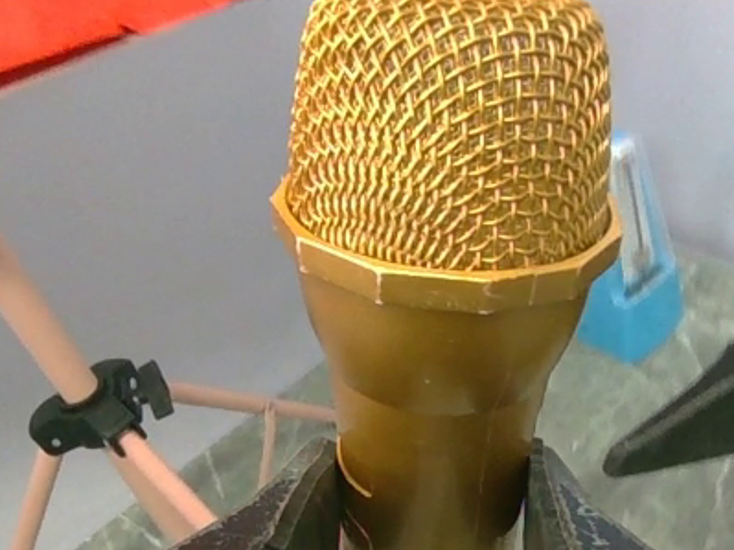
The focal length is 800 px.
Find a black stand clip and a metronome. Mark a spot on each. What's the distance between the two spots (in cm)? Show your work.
Black stand clip: pixel (87, 423), depth: about 40.6 cm
Metronome: pixel (633, 308), depth: about 71.2 cm
Gap in the image plane: about 35.1 cm
Depth gap = 71.2 - 40.6 = 30.6 cm
Distance = sqrt(gap in the image plane^2 + depth gap^2) = sqrt(35.1^2 + 30.6^2) = 46.6 cm
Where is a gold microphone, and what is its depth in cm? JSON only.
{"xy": [444, 216], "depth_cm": 9.9}
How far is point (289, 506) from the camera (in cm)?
10.7
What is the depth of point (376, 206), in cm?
10.0
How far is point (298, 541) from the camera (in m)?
0.099
